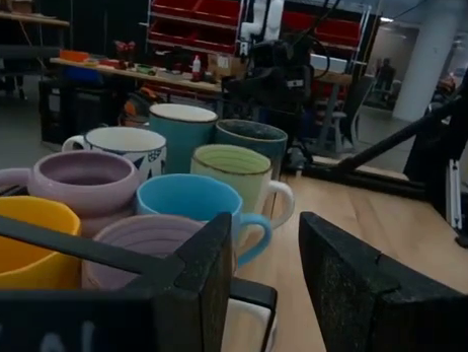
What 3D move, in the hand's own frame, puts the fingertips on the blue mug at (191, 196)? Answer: 57 millimeters left; 72 millimeters down; 188 millimeters forward
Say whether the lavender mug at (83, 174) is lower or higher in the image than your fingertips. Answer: higher
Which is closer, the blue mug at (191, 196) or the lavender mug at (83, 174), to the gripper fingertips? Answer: the blue mug
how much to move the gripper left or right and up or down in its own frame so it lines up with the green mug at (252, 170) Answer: 2 millimeters right; 64 millimeters down
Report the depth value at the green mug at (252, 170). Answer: roughly 354 millimeters
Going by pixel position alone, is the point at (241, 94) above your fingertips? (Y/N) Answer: Y
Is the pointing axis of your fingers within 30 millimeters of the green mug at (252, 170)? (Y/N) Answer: N
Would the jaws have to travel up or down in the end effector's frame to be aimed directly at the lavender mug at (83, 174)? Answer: down
